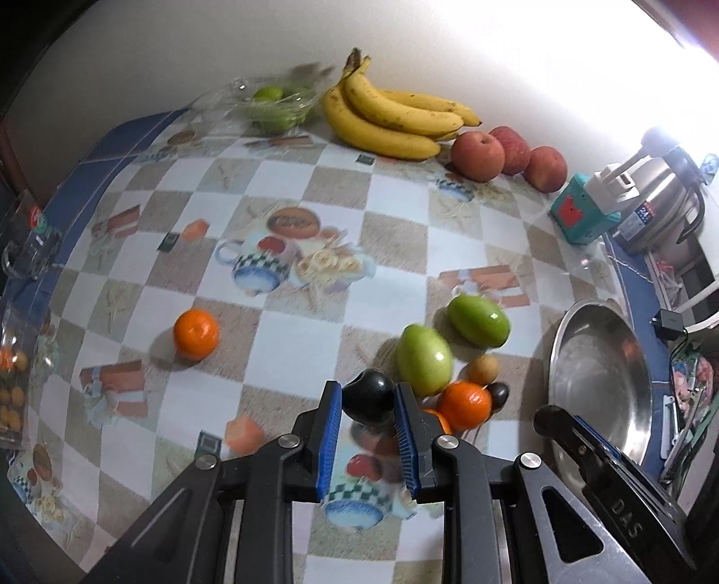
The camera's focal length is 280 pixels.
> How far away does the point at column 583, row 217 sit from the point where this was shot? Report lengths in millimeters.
271 millimeters
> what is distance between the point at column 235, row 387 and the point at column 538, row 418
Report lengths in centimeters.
21.5 centimeters
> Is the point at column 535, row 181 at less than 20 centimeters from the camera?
No
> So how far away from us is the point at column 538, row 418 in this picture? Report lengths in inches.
5.8 inches
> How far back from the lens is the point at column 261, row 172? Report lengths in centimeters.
27.1 centimeters
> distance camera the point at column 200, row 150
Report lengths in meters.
0.280 meters
